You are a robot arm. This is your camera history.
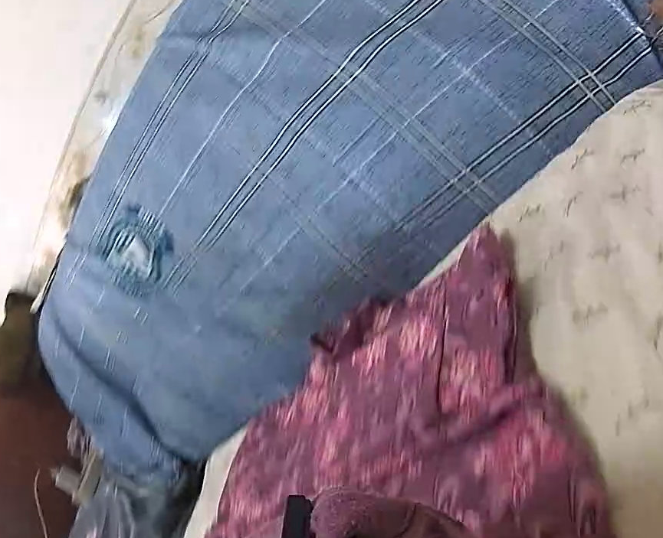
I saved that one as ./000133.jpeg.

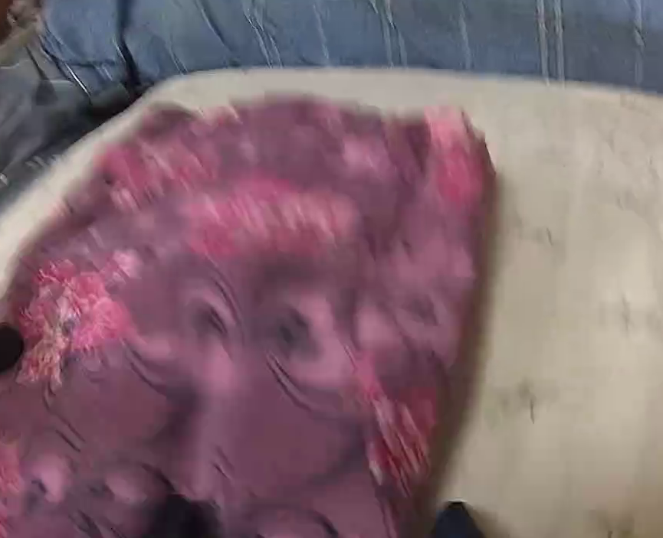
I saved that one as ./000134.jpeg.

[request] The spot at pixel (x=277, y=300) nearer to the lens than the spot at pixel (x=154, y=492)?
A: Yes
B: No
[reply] B
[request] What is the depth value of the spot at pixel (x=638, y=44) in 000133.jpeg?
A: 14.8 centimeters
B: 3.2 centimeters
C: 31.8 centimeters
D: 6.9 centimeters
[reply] C
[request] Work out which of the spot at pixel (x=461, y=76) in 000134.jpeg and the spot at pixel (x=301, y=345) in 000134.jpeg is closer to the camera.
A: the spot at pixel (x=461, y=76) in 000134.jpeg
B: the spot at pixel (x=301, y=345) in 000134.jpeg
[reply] B
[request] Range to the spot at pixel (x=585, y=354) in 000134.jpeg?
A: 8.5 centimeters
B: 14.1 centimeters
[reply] B
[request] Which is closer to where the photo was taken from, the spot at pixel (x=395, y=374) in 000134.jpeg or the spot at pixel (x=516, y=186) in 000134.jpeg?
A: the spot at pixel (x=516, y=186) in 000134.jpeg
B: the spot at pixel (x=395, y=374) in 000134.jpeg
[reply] B
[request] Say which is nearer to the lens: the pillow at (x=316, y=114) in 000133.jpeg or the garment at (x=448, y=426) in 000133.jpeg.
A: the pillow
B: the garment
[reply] B
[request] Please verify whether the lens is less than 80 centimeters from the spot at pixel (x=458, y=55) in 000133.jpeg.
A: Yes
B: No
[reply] A
